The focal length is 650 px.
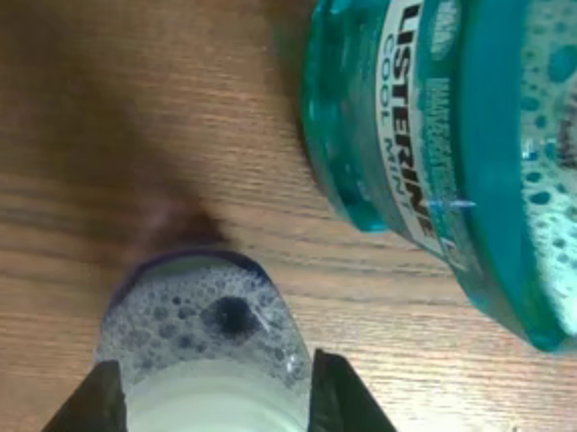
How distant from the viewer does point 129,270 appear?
0.227 metres

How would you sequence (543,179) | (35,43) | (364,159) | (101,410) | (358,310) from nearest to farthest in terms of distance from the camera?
(101,410) → (543,179) → (364,159) → (35,43) → (358,310)

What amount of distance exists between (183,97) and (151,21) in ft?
0.092

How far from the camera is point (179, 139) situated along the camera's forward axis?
0.726ft

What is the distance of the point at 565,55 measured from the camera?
0.323 feet

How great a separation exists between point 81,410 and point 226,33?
16.5cm

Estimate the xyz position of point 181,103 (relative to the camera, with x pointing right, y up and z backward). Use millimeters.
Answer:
(-37, 39, -219)

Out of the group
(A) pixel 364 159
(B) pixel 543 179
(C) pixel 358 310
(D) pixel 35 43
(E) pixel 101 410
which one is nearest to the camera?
(E) pixel 101 410

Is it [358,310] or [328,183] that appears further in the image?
[358,310]

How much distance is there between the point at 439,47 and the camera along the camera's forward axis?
0.115 metres

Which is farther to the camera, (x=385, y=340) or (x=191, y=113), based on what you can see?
(x=385, y=340)

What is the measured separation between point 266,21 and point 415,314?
0.119m

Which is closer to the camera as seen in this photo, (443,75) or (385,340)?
(443,75)

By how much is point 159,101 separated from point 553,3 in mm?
146

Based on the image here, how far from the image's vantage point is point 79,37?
0.682 feet

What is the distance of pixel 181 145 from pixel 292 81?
1.74 inches

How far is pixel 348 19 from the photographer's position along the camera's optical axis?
18.2cm

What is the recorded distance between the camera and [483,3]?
0.103 metres

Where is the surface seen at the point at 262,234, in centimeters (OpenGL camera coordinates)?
(-1.0, -0.6, -23.3)

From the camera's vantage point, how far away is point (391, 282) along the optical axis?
247mm

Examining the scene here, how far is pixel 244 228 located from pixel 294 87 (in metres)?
0.052

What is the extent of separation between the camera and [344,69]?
0.597 ft

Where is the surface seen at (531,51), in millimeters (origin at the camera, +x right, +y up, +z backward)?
(35, 24, -99)
